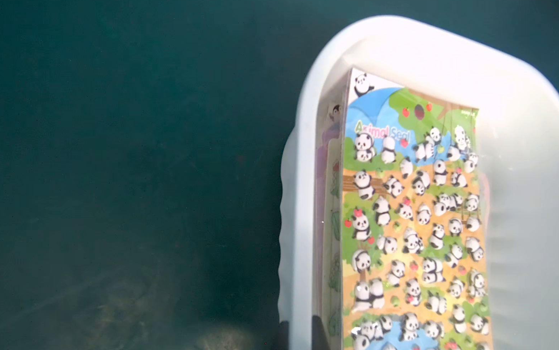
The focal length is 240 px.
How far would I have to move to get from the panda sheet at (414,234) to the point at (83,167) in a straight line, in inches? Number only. 7
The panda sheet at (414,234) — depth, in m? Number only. 0.12
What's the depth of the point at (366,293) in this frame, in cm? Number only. 11
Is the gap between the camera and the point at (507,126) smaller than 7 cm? no
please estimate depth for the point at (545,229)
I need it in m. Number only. 0.12
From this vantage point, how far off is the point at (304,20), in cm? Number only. 16
